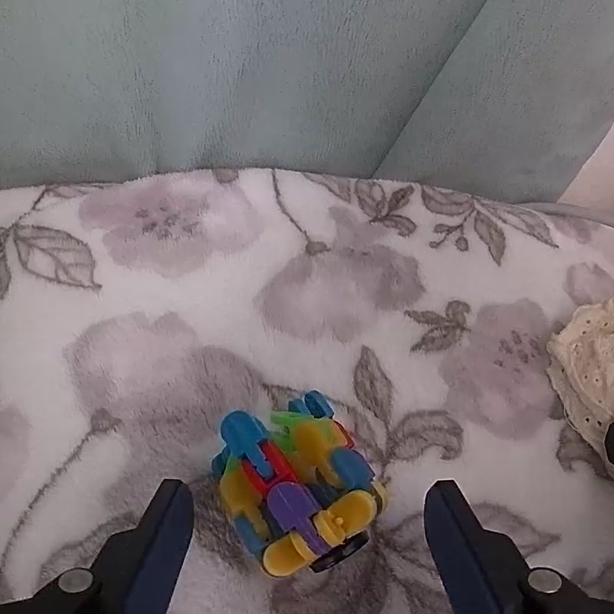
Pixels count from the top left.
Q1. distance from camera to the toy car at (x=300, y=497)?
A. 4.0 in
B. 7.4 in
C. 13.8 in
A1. A

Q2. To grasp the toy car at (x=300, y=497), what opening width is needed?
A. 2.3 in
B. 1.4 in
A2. B

